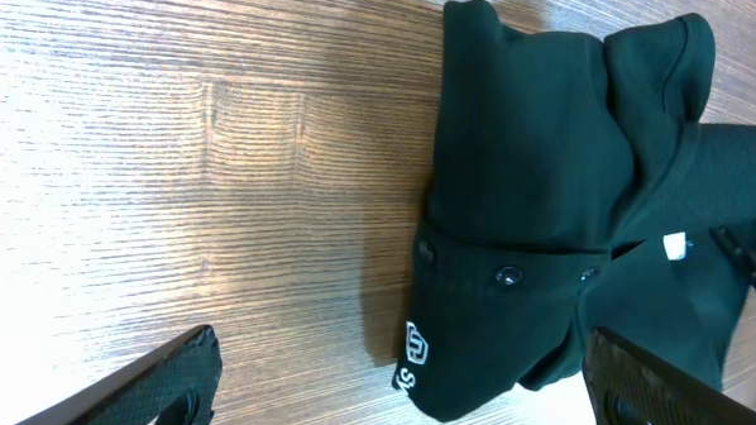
Carrying the small white logo to the clothes at pixel (531, 189) means a horizontal move to the right in the frame.
The way the clothes at pixel (531, 189) must go, vertically in the frame, to land at the small white logo is down.
